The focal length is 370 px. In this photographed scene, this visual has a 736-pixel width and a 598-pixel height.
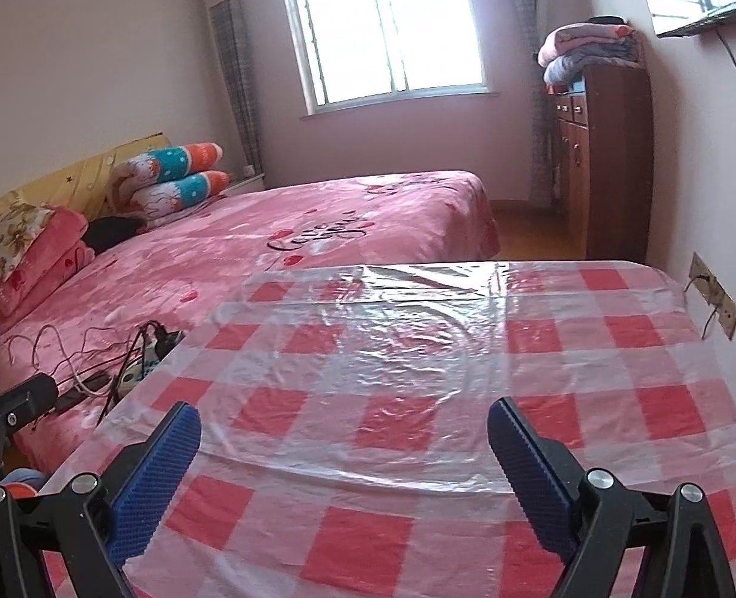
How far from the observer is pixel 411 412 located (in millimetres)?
282

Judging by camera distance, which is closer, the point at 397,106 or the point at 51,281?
the point at 51,281

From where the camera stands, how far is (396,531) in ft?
0.63

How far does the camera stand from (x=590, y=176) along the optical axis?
126.8cm

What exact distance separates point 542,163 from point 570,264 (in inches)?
85.06

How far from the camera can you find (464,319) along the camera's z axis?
385mm

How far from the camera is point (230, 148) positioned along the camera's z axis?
285.8cm

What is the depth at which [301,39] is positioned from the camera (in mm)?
2382

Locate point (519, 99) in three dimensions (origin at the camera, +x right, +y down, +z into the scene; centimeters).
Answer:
(103.6, -133.6, 208.9)

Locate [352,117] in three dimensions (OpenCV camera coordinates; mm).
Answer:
(-100, -1371, 2569)

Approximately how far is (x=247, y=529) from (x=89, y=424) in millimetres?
436

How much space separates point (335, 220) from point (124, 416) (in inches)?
35.98

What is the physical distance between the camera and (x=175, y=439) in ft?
0.30

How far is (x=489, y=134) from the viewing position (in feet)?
7.53

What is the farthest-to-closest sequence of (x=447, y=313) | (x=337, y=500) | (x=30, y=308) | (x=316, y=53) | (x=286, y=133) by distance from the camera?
(x=286, y=133)
(x=316, y=53)
(x=30, y=308)
(x=447, y=313)
(x=337, y=500)

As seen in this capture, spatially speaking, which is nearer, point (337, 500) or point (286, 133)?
point (337, 500)

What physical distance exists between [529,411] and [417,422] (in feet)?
0.29

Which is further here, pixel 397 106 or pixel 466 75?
pixel 397 106

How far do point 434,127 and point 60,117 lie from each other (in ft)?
8.35

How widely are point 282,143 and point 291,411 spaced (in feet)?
9.75

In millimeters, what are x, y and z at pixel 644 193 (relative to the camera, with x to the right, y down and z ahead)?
(1173, -443, 1195)

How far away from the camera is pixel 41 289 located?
3.744 feet

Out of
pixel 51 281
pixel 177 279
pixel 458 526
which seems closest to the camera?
pixel 458 526
